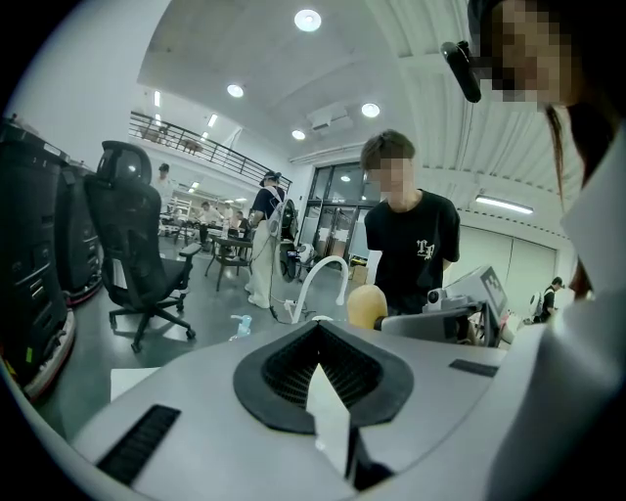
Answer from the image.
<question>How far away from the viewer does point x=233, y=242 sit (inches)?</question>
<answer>roughly 64.2 in</answer>
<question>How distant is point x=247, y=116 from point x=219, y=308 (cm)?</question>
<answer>roughly 635.3 cm</answer>
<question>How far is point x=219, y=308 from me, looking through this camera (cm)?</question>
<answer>roughly 127.1 cm</answer>
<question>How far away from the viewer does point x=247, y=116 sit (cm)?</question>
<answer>roughly 410.0 cm</answer>
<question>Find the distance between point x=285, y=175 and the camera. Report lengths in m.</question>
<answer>roughly 6.485 m</answer>
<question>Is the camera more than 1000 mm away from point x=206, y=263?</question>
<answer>yes</answer>
